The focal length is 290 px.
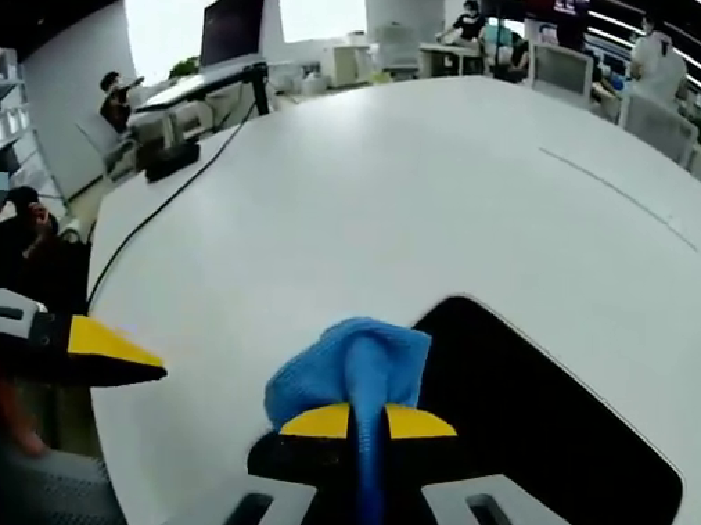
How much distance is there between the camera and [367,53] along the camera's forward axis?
3485 millimetres

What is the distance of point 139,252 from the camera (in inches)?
9.47

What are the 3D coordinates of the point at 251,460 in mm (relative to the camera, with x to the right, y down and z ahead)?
(-47, 92, 108)

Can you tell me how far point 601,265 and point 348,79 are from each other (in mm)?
4587

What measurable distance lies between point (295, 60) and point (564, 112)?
4616 mm

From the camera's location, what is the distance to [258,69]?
1.741 ft

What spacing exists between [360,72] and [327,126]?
4313 mm

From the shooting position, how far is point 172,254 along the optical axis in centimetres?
23.2

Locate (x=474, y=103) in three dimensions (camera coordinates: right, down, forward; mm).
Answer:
(262, -344, 519)

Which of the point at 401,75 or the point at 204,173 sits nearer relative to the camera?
the point at 204,173

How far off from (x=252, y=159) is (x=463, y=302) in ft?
1.045

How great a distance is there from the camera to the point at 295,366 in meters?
0.121

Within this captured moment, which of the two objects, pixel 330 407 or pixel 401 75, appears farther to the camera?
pixel 401 75

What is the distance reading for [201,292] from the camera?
19.4 cm

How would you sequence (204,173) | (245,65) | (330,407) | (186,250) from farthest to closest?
(245,65) > (204,173) > (186,250) > (330,407)

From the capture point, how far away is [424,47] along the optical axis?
2.704m

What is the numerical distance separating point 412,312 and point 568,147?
44.0 centimetres

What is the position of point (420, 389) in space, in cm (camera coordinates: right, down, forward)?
(3.4, 6.2, 13.0)

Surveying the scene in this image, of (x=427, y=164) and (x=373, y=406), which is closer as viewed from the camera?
(x=373, y=406)

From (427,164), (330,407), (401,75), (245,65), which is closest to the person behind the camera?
(330,407)

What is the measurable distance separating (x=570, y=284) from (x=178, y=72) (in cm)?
269.6

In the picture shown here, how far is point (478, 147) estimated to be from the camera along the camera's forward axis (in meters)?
0.336

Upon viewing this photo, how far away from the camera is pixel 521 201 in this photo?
245 mm
